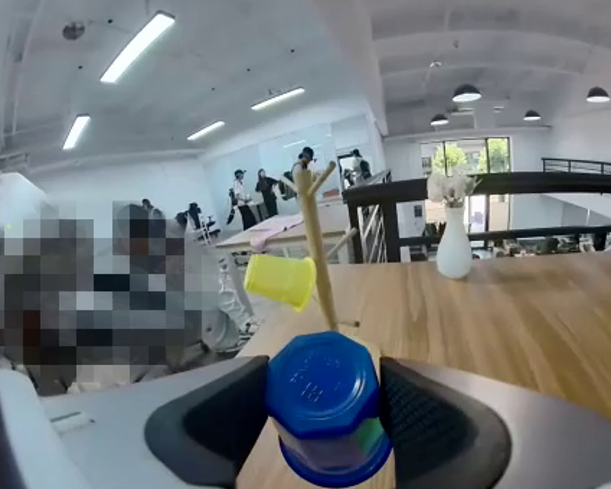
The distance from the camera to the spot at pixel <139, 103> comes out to 3.66 meters.
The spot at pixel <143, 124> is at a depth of 4.56 meters.
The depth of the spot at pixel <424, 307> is 0.46 meters.
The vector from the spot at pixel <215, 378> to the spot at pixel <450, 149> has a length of 7.51 meters.
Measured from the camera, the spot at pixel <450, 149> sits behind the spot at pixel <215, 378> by 5.37 meters.
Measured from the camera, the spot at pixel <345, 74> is 4.14 meters away.
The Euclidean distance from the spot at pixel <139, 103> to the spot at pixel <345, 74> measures 4.58 meters.
